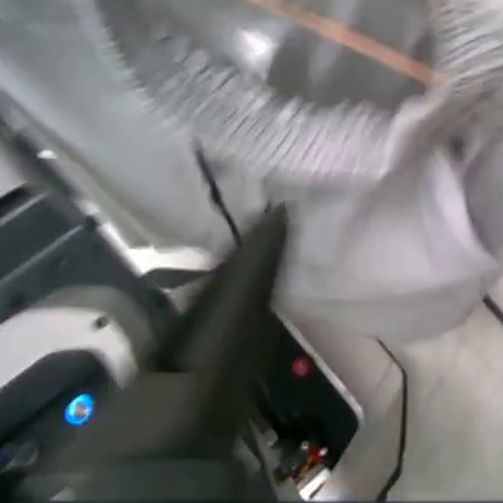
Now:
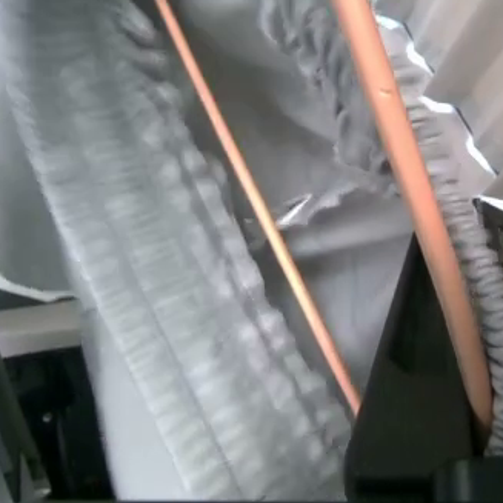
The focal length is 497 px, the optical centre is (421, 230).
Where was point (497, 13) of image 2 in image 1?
out of view
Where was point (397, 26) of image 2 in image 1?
out of view
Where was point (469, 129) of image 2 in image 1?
out of view
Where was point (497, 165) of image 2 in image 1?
out of view
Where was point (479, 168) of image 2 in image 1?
out of view
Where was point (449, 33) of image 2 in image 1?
out of view
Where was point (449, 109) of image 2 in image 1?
out of view
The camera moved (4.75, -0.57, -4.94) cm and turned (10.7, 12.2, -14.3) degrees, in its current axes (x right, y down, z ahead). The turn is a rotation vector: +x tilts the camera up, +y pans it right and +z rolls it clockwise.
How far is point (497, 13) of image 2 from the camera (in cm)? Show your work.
Match in image 1: out of view, so can't triangulate
Depth ≈ 141.8 cm
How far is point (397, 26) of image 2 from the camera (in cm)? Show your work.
Match in image 1: out of view, so can't triangulate
Depth ≈ 181.4 cm
